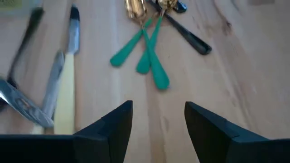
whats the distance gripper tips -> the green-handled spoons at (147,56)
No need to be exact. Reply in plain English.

Straight-line range from the fingertips to the green-handled spoons at (147,56): 5 in.

